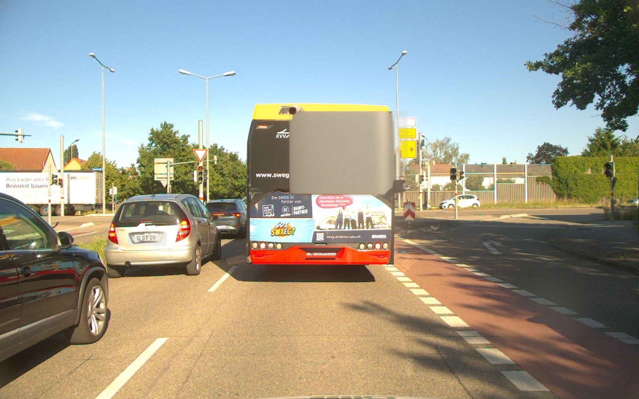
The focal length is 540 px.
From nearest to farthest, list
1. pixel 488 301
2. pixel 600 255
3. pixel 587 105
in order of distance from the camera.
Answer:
pixel 488 301 → pixel 600 255 → pixel 587 105

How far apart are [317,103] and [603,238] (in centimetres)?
1292

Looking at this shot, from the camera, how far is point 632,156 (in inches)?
2654

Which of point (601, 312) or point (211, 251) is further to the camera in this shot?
point (211, 251)

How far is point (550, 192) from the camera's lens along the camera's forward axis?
66.4 meters

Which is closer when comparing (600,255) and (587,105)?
(600,255)

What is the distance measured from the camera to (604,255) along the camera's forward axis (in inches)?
527

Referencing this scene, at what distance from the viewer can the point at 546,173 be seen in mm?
66592

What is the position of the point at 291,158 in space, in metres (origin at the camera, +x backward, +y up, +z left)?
(-9.04, 0.60, 0.56)

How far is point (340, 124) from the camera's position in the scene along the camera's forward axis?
29.6 ft

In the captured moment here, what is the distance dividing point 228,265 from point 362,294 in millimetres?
4464

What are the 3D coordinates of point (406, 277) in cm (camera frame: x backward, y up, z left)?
(-1030, -149, -157)

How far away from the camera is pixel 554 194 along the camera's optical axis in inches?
2617

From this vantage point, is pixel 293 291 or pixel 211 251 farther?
pixel 211 251

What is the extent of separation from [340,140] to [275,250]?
2082 mm

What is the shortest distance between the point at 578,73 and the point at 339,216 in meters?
7.41

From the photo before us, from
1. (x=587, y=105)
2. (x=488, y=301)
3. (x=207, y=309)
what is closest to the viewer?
(x=207, y=309)

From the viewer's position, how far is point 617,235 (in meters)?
18.7

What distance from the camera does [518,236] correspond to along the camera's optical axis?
809 inches

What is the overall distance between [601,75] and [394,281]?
800cm

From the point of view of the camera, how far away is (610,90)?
1465 cm

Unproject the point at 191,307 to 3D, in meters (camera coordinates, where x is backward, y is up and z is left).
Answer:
(-7.54, -1.49, 1.86)

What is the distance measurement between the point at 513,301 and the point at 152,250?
649cm
